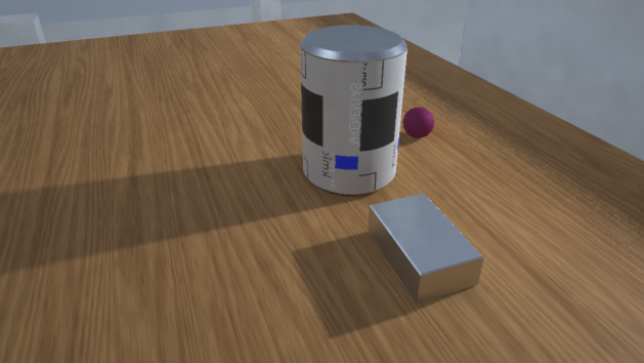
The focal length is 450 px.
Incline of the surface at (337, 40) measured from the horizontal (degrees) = 0
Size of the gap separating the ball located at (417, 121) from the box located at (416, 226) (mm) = 107
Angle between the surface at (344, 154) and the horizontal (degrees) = 90
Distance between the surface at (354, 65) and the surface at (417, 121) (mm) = 134
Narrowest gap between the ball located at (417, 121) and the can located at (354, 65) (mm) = 38
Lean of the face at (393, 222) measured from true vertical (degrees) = 90
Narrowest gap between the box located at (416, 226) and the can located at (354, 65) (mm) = 34
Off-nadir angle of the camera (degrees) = 56
